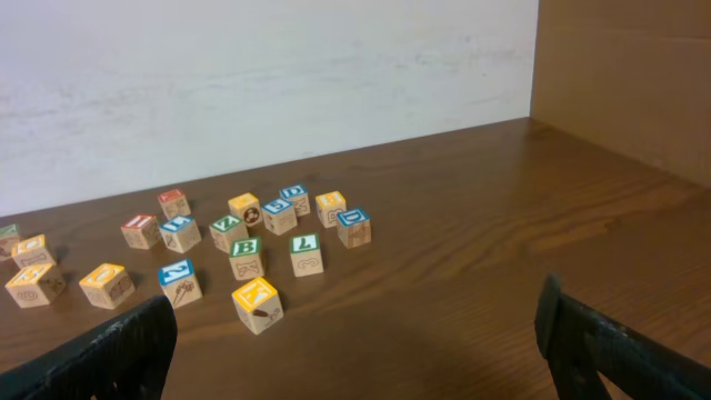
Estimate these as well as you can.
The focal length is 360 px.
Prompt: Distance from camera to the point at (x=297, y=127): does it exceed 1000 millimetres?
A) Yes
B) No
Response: B

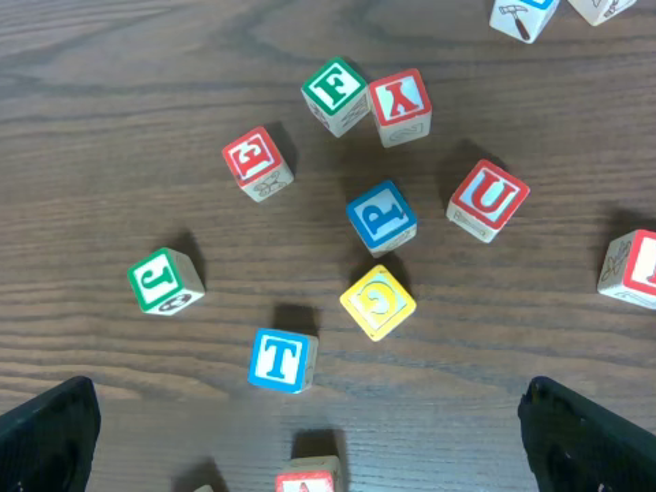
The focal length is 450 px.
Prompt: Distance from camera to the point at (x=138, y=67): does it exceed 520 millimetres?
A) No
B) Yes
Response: A

